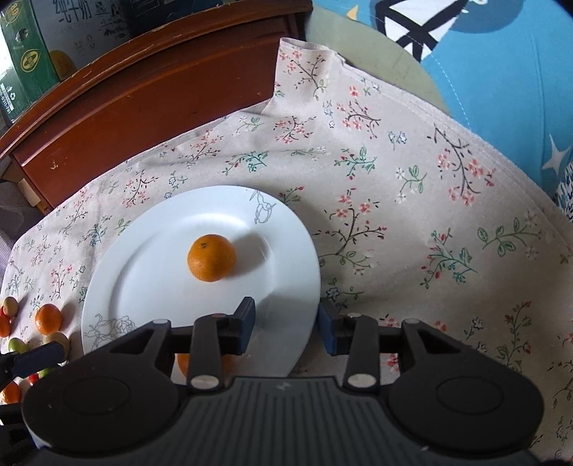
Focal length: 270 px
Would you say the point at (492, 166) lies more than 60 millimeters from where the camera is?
yes
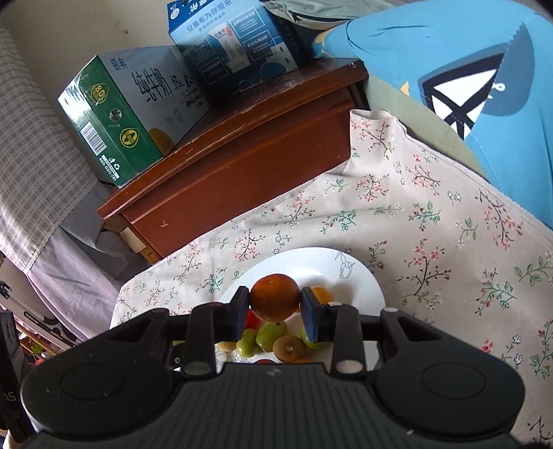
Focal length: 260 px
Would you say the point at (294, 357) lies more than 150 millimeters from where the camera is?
yes
